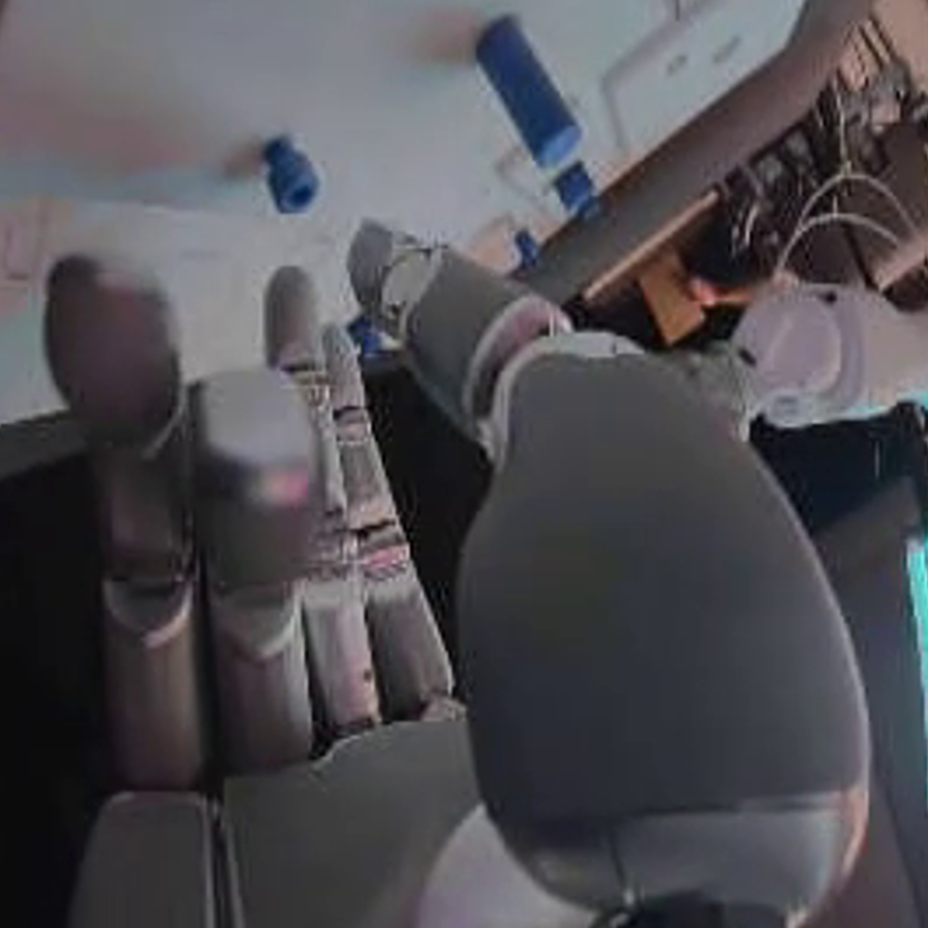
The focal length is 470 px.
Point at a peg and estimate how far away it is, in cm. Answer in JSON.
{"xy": [523, 75], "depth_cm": 12.5}
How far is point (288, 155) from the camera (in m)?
0.120
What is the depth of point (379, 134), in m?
0.155
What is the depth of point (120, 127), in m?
0.086
